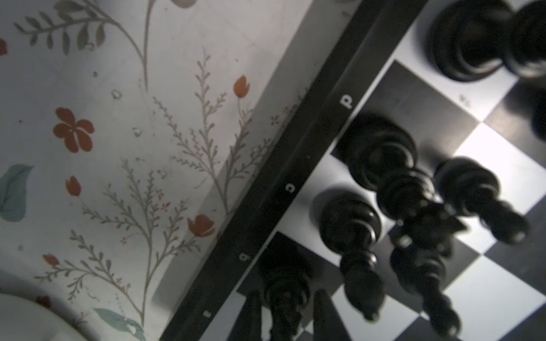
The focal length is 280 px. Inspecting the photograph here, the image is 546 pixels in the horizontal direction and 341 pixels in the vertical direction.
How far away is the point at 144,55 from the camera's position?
0.316ft

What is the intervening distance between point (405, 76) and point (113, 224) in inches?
5.00

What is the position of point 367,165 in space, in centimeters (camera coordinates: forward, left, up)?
(7.6, -2.7, 0.1)

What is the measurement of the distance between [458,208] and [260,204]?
6.1cm

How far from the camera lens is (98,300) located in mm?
144

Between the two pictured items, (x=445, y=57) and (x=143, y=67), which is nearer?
(x=445, y=57)

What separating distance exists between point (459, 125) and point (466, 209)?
0.075 ft

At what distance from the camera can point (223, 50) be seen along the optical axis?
9.3cm

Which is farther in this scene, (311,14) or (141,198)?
(141,198)

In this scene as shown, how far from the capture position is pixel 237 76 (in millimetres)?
96

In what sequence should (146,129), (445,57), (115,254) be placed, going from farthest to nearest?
1. (115,254)
2. (146,129)
3. (445,57)

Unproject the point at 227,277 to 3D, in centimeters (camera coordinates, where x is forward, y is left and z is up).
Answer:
(10.9, 1.7, -3.7)

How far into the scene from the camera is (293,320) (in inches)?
3.67

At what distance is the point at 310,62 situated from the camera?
0.298ft

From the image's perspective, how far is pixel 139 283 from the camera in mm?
137

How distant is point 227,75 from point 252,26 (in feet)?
0.058

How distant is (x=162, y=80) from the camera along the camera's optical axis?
9.9cm

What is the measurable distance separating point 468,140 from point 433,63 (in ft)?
0.081

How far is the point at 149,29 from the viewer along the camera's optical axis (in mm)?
93

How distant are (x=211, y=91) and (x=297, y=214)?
5.0 centimetres

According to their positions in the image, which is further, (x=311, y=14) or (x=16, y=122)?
(x=16, y=122)

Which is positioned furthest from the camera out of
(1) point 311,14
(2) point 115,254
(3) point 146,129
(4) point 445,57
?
(2) point 115,254

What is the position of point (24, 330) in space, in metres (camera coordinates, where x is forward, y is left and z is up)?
(0.130, 0.107, -0.064)
